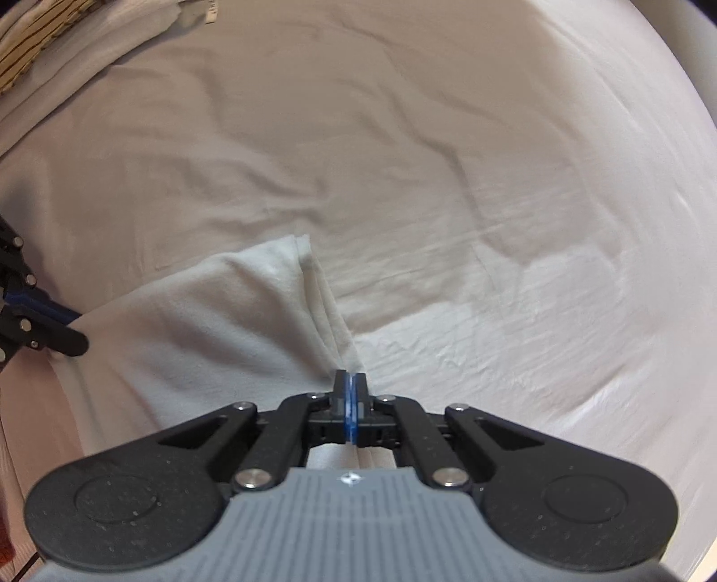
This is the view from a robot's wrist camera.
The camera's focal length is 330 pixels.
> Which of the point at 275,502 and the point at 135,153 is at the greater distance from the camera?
point at 135,153
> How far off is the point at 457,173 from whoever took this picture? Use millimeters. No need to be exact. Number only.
204
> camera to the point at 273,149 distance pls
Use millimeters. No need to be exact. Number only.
187
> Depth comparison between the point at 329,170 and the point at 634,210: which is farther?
point at 634,210
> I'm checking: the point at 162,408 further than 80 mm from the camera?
Yes.
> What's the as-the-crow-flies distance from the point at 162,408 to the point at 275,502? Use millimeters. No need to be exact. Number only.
142
